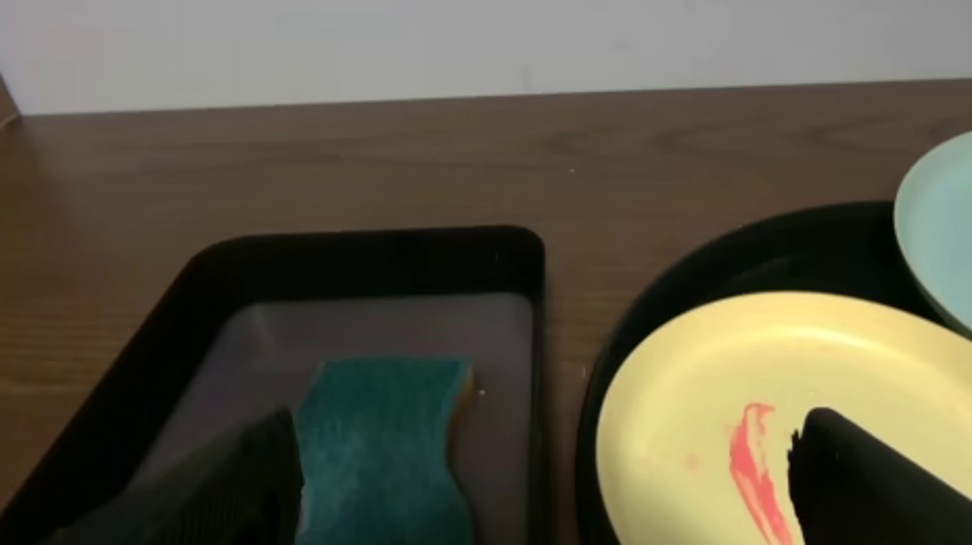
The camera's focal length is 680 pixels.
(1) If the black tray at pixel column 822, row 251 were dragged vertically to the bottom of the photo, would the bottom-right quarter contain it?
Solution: yes
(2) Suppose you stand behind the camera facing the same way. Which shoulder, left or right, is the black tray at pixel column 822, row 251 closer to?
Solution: right
